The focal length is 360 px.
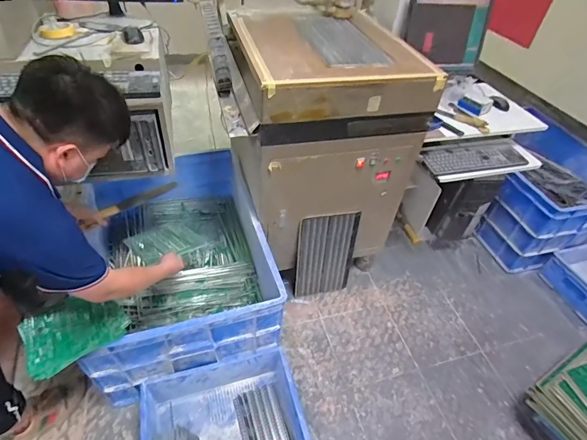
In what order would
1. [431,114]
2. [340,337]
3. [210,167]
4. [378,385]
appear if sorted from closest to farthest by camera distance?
[431,114]
[378,385]
[340,337]
[210,167]

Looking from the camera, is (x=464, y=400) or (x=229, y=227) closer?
(x=464, y=400)

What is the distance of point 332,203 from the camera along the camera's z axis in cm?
141.4

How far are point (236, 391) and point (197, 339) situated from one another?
0.37 m

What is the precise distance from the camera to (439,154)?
1474mm

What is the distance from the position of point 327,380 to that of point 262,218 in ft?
2.22

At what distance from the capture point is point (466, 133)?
58.05 inches

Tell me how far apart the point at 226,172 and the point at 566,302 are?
1758mm

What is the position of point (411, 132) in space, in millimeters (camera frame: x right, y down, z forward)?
(404, -301, 1242)

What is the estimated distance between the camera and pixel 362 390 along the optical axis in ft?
4.59

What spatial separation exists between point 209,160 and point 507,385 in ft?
5.24

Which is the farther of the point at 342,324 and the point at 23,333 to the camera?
the point at 342,324

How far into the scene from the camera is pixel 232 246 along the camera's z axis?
1.63 meters

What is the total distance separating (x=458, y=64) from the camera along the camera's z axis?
1.70 metres

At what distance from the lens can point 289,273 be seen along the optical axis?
159.3 cm

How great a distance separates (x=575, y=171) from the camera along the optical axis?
2.10 metres

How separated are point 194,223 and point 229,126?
0.72 meters

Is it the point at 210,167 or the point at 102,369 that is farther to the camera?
the point at 210,167

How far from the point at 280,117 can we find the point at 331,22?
0.60 m

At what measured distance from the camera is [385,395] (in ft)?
4.59

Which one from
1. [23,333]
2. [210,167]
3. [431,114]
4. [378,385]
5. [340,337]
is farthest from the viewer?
[210,167]

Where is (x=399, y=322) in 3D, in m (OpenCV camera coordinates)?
(0.472, 0.457, 1.628)

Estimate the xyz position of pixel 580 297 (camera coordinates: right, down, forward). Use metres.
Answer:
(1.341, 0.360, 1.714)
